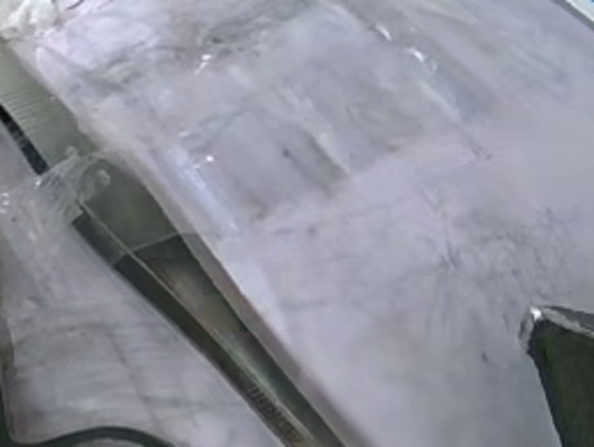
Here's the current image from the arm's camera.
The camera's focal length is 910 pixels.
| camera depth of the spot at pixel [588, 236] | 12 centimeters |
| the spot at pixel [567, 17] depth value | 14 centimeters |
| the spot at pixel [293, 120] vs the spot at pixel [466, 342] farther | The spot at pixel [293, 120] |
